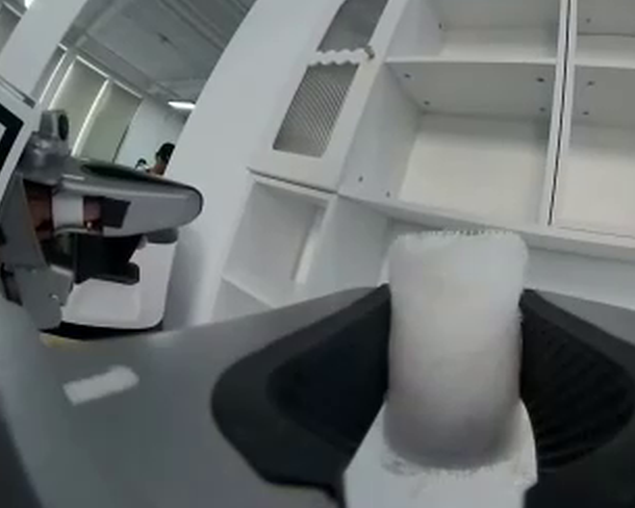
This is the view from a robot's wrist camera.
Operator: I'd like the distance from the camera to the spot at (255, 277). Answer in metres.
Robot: 0.865 m from the camera.
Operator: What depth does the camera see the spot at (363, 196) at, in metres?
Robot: Depth: 0.582 m.
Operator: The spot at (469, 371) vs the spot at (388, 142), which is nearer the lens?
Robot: The nearer one is the spot at (469, 371).
